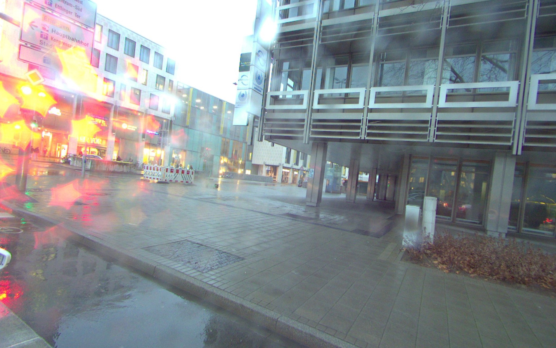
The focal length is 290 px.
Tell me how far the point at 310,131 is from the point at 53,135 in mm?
53246

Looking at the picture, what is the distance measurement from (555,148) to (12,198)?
17.0 metres

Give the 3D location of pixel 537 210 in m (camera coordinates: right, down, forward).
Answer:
(23.02, 2.44, 25.51)

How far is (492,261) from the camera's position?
600 centimetres

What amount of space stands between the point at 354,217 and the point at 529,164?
805 cm

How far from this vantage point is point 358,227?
9430 millimetres

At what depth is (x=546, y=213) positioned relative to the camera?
25160 millimetres

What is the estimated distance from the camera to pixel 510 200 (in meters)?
10.5

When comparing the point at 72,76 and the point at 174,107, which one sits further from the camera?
the point at 174,107

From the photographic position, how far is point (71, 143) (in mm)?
40237

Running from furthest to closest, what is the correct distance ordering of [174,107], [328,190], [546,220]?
[174,107]
[328,190]
[546,220]

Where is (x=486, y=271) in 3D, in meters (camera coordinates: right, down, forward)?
(4.07, 1.68, 5.60)

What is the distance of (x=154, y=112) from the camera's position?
50361 mm

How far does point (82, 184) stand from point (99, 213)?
754cm

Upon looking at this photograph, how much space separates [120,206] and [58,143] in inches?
2086

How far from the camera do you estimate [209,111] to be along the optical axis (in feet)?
213

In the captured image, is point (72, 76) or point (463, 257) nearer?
point (463, 257)

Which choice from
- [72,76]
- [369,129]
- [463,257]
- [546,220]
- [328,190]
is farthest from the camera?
[328,190]

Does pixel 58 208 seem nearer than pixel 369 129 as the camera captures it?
Yes

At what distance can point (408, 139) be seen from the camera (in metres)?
10.9

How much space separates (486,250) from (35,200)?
11405 millimetres

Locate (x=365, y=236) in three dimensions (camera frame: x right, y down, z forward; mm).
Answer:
(2450, 1493, 8113)

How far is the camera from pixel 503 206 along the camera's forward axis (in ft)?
34.8
